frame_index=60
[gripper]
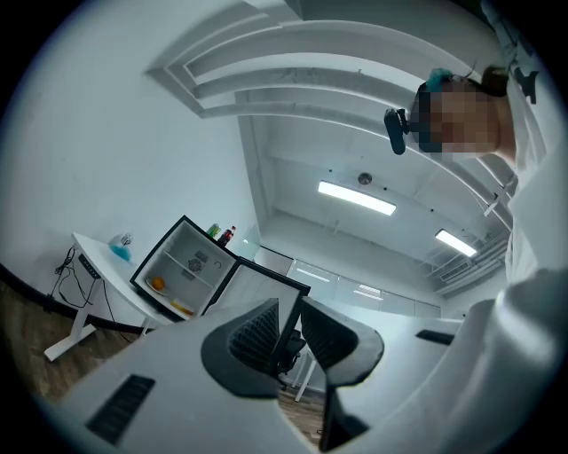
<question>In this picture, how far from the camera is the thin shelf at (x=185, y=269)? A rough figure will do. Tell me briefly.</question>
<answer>Roughly 699 millimeters.</answer>
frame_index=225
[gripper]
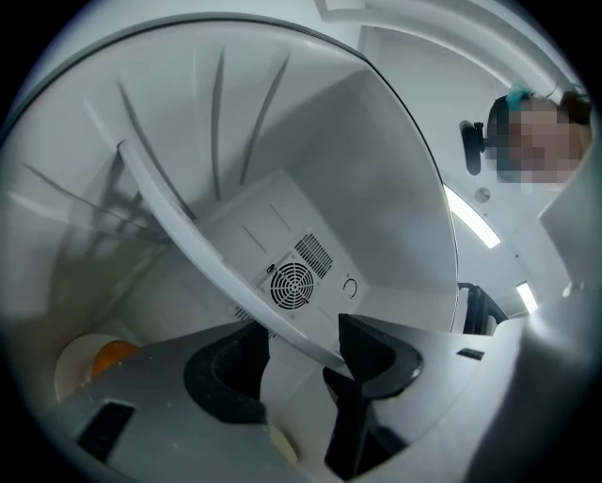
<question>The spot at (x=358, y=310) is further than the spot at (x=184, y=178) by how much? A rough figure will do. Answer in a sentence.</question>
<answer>The spot at (x=358, y=310) is 215 millimeters farther back.</answer>
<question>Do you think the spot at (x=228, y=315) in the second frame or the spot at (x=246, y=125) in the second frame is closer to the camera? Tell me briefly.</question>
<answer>Going with the spot at (x=246, y=125) in the second frame.</answer>
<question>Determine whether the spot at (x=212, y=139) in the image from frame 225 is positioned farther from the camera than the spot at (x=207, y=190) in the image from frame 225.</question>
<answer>No</answer>
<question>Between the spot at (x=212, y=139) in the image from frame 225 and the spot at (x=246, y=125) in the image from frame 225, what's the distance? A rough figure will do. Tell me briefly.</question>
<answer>About 27 millimeters, straight-line.</answer>
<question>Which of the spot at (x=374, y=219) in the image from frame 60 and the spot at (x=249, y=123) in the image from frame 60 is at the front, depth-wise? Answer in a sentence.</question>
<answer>Pretty sure it's the spot at (x=249, y=123) in the image from frame 60.</answer>
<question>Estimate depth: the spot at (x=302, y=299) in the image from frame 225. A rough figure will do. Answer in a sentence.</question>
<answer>I'd estimate 234 millimeters.</answer>
